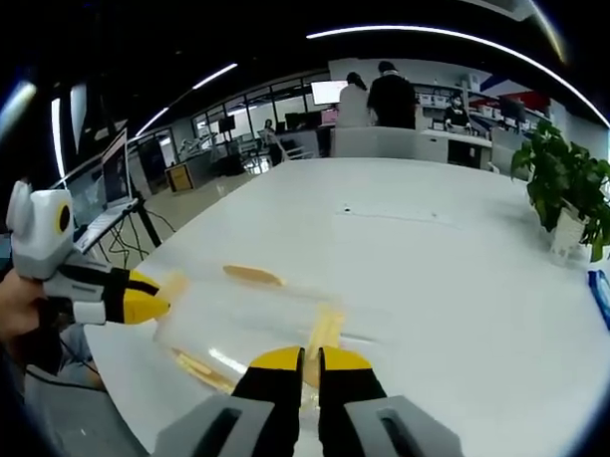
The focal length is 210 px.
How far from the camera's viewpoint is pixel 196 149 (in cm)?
411.1

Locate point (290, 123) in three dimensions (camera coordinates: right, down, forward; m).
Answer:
(-0.305, -2.194, 3.985)

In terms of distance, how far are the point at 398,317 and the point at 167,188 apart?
5883 millimetres

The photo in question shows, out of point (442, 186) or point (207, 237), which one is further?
point (442, 186)

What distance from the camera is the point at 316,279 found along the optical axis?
1.019 feet

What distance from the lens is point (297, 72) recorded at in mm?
3829

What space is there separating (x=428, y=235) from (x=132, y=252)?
2.975 meters

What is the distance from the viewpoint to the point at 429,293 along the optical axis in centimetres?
24.4

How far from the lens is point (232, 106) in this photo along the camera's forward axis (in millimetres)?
4541

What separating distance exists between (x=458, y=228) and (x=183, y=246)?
2.166 feet

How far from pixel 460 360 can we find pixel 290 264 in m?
0.297

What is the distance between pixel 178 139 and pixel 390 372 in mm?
6404

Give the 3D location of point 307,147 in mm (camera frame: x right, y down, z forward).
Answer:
(43, -1556, 3821)

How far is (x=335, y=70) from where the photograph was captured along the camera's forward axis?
134.37 inches

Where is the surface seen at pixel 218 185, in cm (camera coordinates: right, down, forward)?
(-159.5, -81.5, 360.9)

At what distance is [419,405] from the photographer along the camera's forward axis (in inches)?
4.87

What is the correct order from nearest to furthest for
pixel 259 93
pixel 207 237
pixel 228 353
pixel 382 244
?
pixel 228 353 → pixel 382 244 → pixel 207 237 → pixel 259 93

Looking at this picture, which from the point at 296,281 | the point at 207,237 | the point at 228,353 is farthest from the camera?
the point at 207,237

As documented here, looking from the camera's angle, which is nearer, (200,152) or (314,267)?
(314,267)

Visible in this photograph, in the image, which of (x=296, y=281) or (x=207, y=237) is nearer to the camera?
(x=296, y=281)

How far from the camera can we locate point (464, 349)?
157mm

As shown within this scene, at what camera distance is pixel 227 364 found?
18.0 centimetres

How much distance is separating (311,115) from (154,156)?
4140mm
